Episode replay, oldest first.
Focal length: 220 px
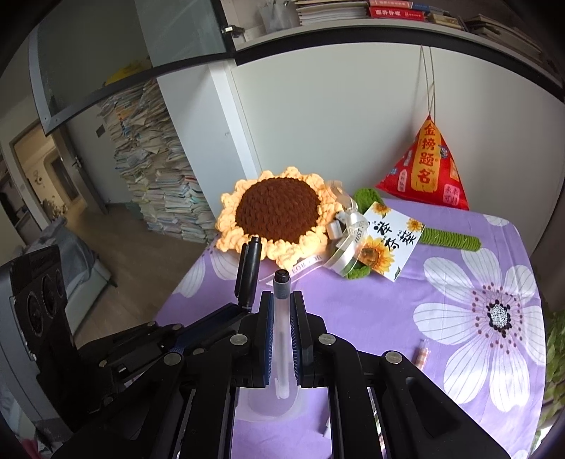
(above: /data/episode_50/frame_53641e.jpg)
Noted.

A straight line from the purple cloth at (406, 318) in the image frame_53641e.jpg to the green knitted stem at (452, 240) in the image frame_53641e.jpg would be one hundred forty-two millimetres long.
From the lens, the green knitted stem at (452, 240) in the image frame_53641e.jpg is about two hundred forty-three millimetres away.
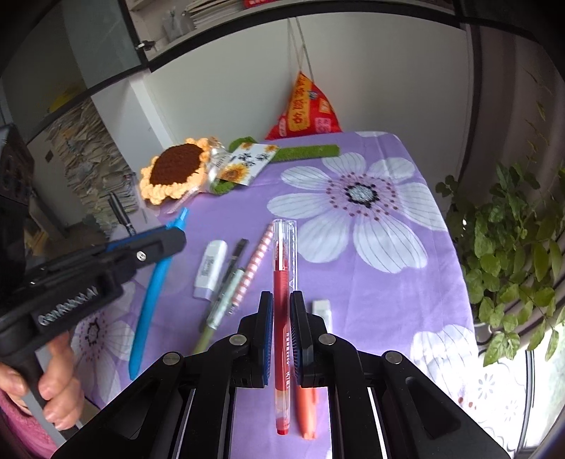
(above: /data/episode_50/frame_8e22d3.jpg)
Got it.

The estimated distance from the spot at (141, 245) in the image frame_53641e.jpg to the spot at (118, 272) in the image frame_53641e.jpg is two hundred eighty-three millimetres.
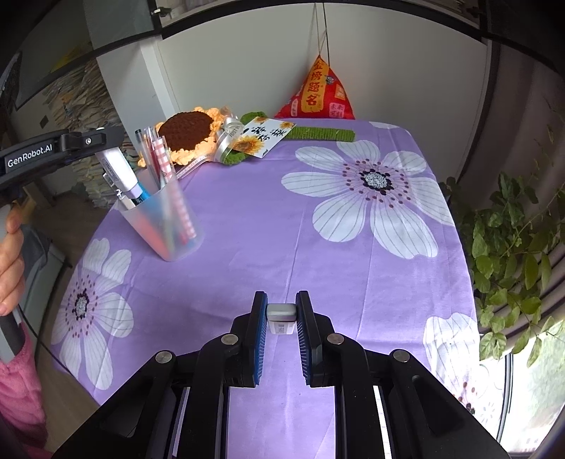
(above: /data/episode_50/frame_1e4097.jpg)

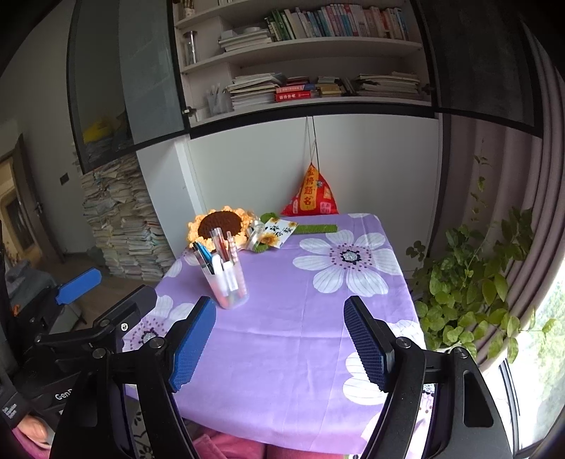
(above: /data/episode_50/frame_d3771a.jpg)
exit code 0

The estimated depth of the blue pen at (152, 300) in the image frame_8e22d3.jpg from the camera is one hundred twenty-seven millimetres.
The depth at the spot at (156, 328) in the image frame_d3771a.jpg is three hundred seventy-four millimetres.
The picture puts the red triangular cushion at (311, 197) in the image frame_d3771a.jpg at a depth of seven hundred thirteen millimetres.
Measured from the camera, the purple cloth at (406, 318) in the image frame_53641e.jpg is two hundred nine millimetres away.
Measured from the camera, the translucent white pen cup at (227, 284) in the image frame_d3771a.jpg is three hundred seventy-five millimetres away.
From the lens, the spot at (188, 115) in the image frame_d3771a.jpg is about seven hundred thirty millimetres away.
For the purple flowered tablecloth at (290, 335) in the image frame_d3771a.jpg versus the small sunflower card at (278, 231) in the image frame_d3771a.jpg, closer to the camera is the purple flowered tablecloth.
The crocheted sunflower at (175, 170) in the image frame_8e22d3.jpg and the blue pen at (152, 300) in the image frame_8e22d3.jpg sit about three hundred fifteen millimetres from each other.
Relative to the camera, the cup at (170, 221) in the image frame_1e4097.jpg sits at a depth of two hundred two millimetres.
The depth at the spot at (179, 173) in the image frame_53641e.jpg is nine hundred ten millimetres.
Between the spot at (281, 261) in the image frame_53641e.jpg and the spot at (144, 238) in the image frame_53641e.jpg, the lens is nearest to the spot at (281, 261) in the image frame_53641e.jpg.
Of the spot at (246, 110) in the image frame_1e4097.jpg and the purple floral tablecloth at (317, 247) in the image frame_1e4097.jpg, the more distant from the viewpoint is the spot at (246, 110) in the image frame_1e4097.jpg.
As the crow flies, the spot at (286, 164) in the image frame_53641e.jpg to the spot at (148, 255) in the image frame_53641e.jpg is one thousand one hundred ninety-one millimetres.
